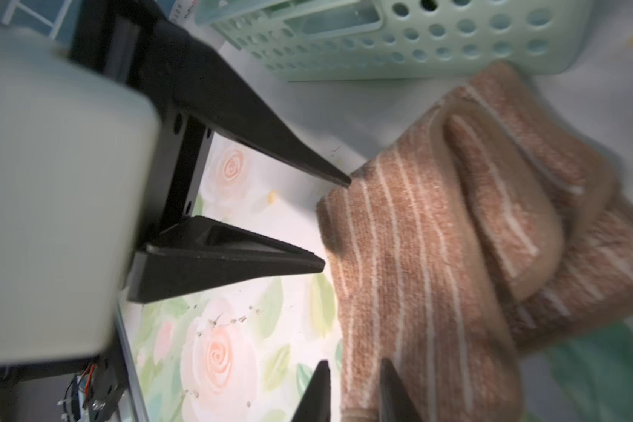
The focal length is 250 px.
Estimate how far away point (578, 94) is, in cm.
12.4
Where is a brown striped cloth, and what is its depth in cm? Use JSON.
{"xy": [491, 249], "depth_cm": 10.3}
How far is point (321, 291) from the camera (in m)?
0.18
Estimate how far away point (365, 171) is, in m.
0.14
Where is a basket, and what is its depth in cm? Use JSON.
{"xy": [330, 34], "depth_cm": 15.3}
